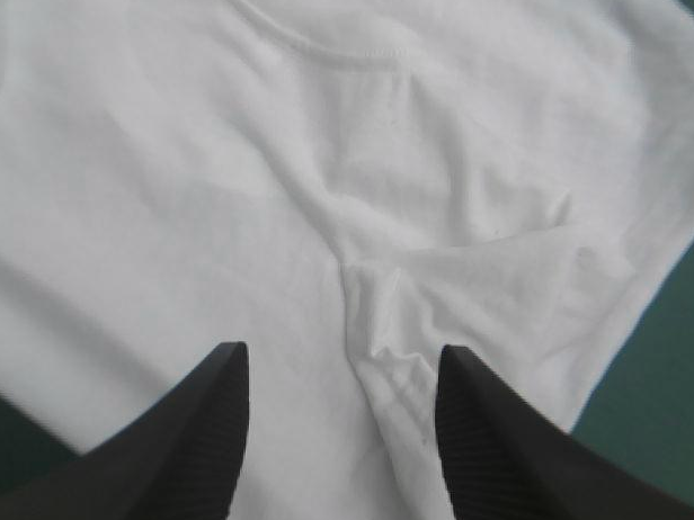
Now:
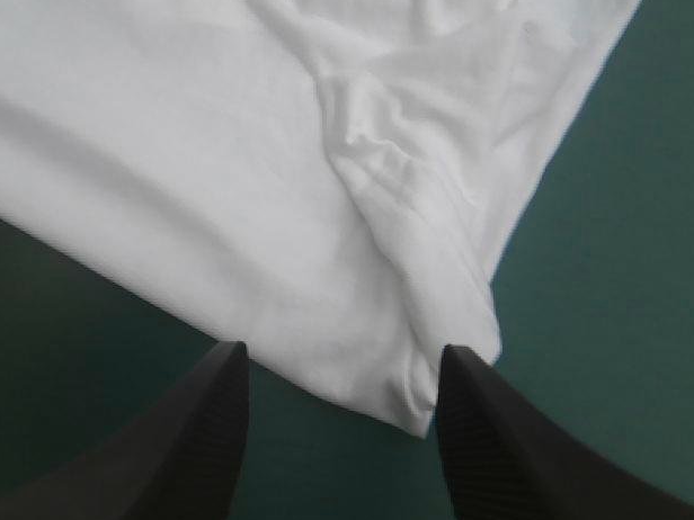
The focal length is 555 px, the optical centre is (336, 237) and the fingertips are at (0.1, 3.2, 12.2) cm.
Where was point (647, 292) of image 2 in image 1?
out of view
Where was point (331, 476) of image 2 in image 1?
out of view
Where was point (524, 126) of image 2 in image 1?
[568, 349]
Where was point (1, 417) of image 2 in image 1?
out of view
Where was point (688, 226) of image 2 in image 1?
out of view
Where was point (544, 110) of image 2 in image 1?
[592, 335]
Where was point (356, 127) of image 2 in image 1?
[382, 336]
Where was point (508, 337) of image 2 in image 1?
out of view
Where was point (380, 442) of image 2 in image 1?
out of view
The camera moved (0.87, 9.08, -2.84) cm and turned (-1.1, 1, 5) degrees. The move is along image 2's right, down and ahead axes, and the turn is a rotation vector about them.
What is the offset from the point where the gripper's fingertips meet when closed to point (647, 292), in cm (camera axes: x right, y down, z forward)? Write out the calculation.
In image 1: out of view, so can't triangulate
Depth by eye ≈ 26.4 cm
Right of the camera ≈ 14.6 cm
Down from the camera ≈ 2.6 cm
Offset = (right, down, depth) − fingertips = (14.6, 2.6, 26.4) − (0.1, 3.2, 12.2) = (14.5, -0.6, 14.2) cm
Between the fingers? no
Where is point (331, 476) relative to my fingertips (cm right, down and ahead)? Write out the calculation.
In image 1: out of view, so can't triangulate
Depth by eye ≈ 25.8 cm
Right of the camera = (x − centre x) × depth / focal length = (331 − 336) × 25.8 / 555 = -0.2 cm
Down from the camera = (y − centre y) × depth / focal length = (476 − 237) × 25.8 / 555 = 11.1 cm
Offset = (right, down, depth) − fingertips = (-0.2, 11.1, 25.8) − (0.1, 3.2, 12.2) = (-0.3, 7.9, 13.6) cm
Between the fingers? no
